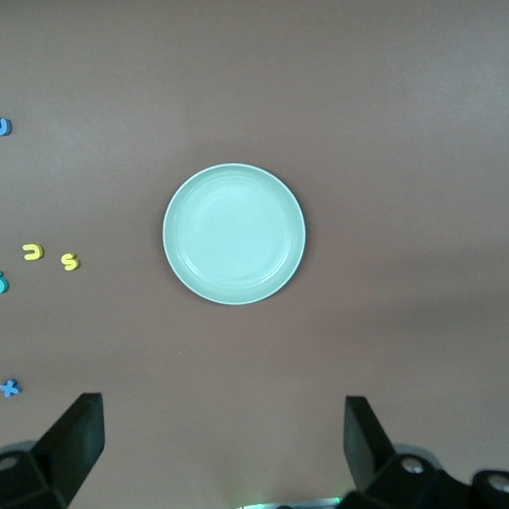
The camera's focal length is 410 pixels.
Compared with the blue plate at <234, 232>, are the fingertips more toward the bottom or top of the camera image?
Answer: bottom
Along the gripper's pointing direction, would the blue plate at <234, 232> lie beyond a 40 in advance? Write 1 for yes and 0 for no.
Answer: 0
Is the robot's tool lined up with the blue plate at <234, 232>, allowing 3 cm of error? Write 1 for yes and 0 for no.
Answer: 0
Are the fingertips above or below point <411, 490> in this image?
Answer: above
